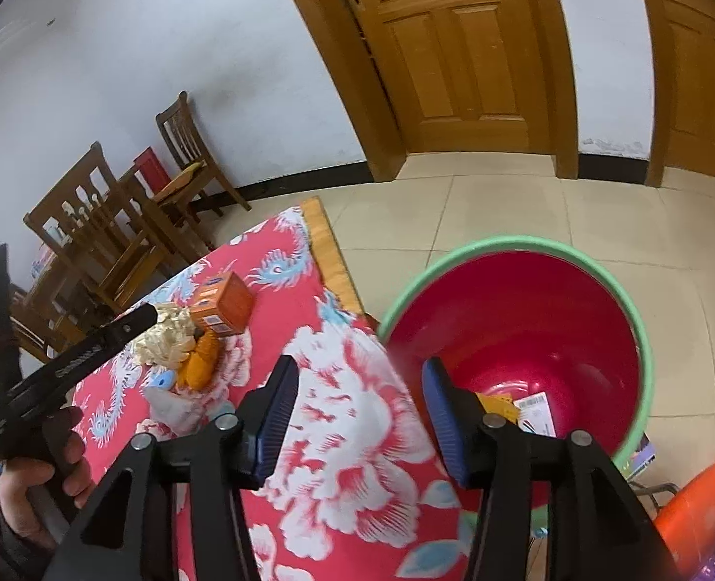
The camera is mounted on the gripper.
So how far away from us is the surface at (146, 155) in this picture? Report lengths in feet.

5.7

For the log: distance between the surface at (553, 321) and the surface at (363, 241)? Report lengths in feet.

3.3

How far is the surface at (146, 155) located from the surface at (347, 188)? Report lengths in feet.

5.3

Along the viewing direction, how far away is the surface at (209, 125)? Report lengths in feet.

5.0

